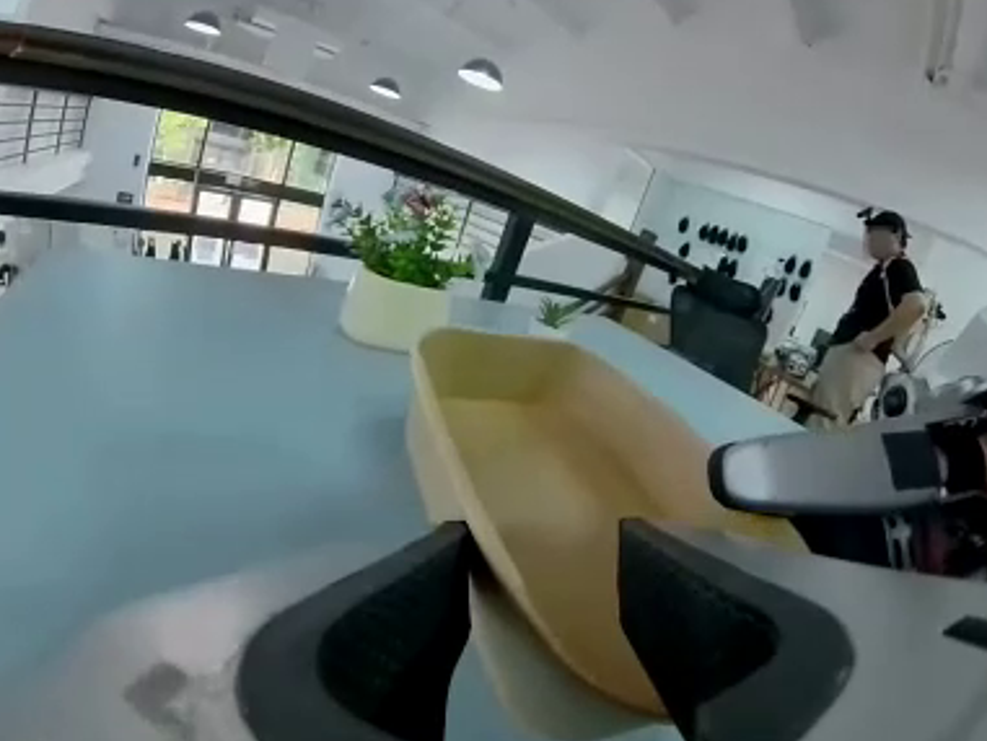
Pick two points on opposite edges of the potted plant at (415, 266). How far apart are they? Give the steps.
Real size ~ 12.0 cm
Edges: (359, 271), (470, 263)
Size in pixels = sqrt((470 - 359)**2 + (271 - 263)**2) = 111 px
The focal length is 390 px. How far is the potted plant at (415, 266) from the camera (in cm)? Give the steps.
Depth = focal length * real size / size in pixels = 390 * 12.0 / 111 = 42.2 cm
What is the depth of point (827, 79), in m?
2.676
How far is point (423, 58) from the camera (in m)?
5.255
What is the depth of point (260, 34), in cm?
398.4
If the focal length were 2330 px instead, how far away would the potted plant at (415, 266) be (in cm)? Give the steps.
Depth = focal length * real size / size in pixels = 2330 * 12.0 / 111 = 251.9 cm
